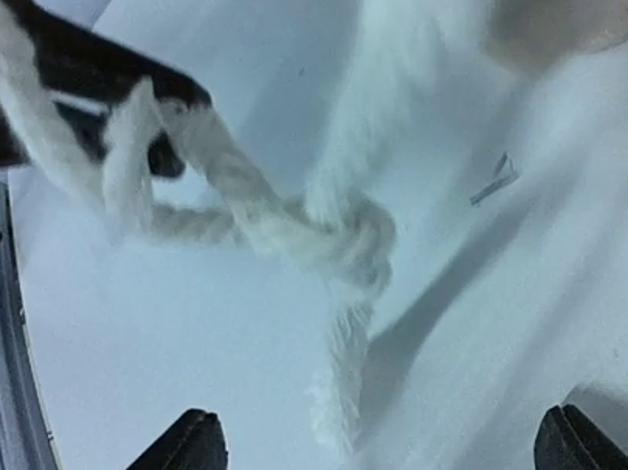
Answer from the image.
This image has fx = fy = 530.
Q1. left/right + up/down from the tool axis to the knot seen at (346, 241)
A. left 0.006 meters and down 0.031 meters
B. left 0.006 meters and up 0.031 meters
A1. B

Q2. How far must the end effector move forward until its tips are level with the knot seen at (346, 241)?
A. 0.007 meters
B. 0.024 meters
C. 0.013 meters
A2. B

